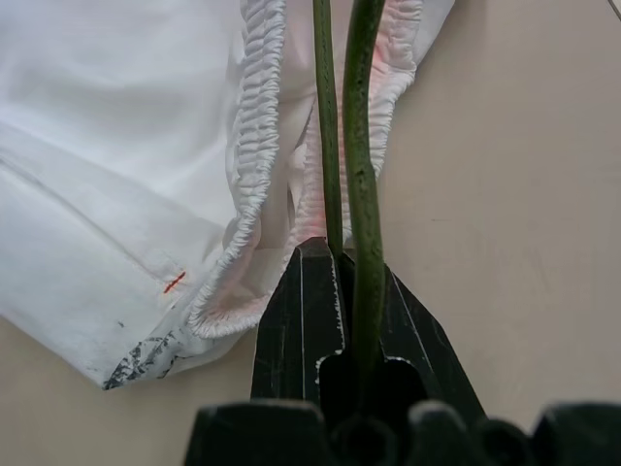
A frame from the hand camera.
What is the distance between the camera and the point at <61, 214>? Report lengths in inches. ~5.5 in.
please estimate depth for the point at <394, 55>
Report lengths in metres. ~0.124 m.
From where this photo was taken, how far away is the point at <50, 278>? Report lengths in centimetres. ~13.0 cm.
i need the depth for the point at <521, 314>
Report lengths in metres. ~0.160 m.
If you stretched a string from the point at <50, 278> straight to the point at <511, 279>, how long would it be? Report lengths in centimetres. ~17.7 cm.
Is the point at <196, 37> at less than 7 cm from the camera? No.
